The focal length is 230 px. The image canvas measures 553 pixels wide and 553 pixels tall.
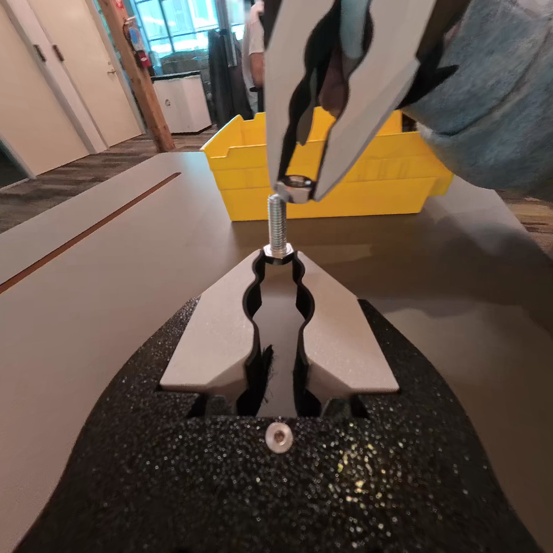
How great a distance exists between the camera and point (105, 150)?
12.002ft

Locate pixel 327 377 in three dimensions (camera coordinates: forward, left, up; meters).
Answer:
(0.066, -0.015, -0.029)

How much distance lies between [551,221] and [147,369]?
2.073m

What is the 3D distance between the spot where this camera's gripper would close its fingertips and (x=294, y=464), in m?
0.119

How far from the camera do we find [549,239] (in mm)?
1196

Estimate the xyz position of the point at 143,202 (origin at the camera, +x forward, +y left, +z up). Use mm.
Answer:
(433, 247, 138)

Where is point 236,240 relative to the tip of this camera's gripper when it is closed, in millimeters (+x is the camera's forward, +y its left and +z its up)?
(160, 53, 33)

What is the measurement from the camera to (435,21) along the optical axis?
0.092 meters

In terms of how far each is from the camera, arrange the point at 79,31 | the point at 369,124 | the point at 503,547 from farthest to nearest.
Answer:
the point at 79,31
the point at 369,124
the point at 503,547

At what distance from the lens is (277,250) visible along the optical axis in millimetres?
131

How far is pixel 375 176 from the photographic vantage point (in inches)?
10.92

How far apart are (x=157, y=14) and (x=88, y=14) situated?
4.289ft

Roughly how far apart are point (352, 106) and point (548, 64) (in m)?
0.177

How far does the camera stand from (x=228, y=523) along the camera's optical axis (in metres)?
0.039

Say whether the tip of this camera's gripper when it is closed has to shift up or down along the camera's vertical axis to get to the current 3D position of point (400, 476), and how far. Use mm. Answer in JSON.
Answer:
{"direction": "down", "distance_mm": 54}

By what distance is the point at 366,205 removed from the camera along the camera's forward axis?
309 mm

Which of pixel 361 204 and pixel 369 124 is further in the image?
pixel 361 204

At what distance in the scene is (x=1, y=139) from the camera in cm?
258.9

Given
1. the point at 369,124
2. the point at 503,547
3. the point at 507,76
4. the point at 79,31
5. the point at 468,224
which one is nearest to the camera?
the point at 503,547

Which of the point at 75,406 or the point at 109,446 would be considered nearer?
the point at 109,446

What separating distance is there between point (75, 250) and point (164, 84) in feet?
14.836

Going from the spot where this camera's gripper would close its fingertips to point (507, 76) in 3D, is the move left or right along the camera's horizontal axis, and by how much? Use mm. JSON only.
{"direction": "right", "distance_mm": 162}

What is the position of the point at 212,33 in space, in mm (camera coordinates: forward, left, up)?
(1459, 403, 1525)

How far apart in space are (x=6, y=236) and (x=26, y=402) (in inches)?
14.52

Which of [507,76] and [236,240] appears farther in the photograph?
[236,240]

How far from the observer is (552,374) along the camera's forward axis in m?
0.155

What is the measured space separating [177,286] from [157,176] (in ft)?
1.329
